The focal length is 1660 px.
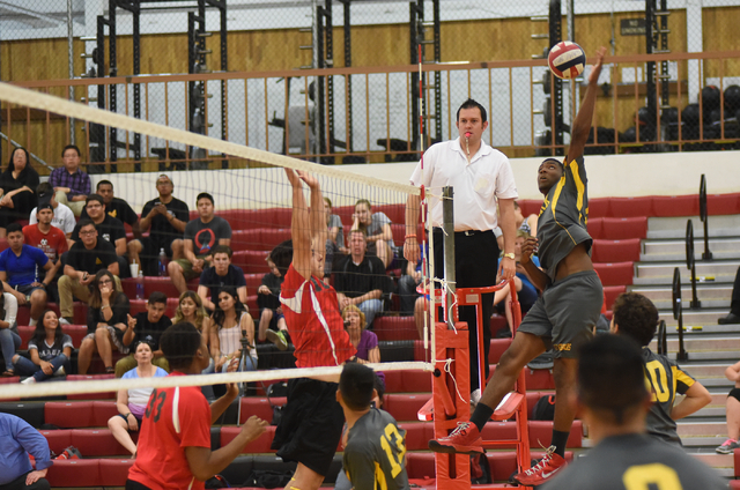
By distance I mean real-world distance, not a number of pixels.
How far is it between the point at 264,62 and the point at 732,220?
45.1 ft

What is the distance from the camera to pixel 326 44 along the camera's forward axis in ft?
91.4

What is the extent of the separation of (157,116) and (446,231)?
21769mm

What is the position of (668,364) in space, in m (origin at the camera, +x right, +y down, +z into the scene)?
(1.58, 0.63, 8.80)

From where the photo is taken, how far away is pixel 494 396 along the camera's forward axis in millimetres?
9594

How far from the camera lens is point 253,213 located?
22531mm

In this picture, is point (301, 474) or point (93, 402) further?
point (93, 402)

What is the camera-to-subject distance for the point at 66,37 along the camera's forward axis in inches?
1316

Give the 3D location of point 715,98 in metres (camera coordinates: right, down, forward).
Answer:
(5.40, -2.29, 26.02)

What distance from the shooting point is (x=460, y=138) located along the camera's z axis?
11.7 m

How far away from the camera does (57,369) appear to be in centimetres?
1748

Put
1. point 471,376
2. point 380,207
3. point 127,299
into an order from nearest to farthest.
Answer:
point 471,376, point 127,299, point 380,207

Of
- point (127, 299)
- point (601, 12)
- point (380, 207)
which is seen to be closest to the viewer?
point (127, 299)

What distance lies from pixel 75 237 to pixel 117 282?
1128 millimetres

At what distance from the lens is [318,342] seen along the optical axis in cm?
1040

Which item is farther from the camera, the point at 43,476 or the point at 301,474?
the point at 43,476

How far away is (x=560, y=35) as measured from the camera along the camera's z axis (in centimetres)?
2528

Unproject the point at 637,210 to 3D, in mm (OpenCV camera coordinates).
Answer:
(3565, -454, 22141)

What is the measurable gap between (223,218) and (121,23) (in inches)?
563

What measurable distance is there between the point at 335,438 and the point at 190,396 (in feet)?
8.78

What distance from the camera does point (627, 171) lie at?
2375 centimetres

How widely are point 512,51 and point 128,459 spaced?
59.4ft

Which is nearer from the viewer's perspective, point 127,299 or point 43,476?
point 43,476
